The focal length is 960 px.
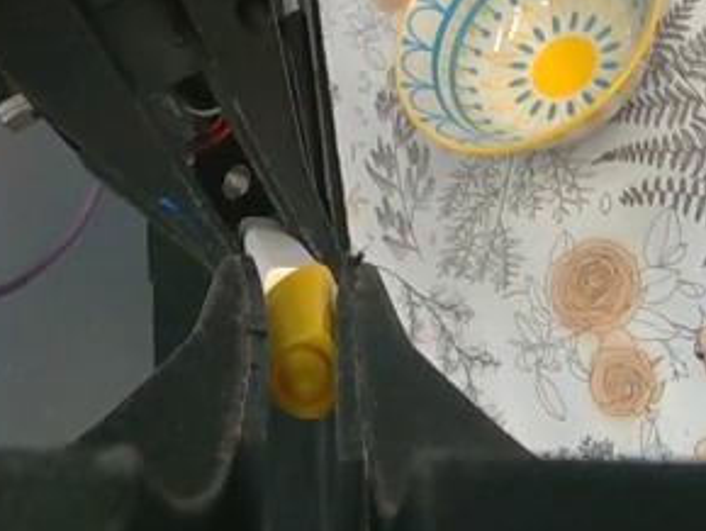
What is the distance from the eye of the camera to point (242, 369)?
0.326ft

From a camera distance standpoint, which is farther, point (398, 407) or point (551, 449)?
point (551, 449)

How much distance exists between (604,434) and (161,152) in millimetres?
240

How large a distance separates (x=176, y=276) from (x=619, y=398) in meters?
0.269

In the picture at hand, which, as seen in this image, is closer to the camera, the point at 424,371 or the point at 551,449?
the point at 424,371

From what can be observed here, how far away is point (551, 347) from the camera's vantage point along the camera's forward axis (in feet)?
1.321

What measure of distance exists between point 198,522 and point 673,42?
0.406 metres

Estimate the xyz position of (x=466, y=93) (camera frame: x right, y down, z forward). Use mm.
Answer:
(52, -79, 437)

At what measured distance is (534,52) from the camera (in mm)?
437

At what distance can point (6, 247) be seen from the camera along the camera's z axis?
0.665 meters

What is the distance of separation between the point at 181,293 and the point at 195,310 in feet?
0.061

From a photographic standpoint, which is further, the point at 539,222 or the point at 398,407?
the point at 539,222

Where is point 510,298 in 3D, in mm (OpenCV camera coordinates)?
(67, 13, 420)

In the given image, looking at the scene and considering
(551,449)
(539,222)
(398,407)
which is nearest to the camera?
(398,407)

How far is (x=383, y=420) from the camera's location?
8.7 cm

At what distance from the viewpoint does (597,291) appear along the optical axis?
1.306 ft

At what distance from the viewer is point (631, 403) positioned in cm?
37.7

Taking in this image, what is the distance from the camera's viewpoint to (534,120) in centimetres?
42.5

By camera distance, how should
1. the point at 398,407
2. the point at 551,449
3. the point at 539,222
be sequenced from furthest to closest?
the point at 539,222, the point at 551,449, the point at 398,407

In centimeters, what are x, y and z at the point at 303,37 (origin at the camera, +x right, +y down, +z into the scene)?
(-2.9, -13.3, 55.0)

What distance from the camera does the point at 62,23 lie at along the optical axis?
0.178 meters
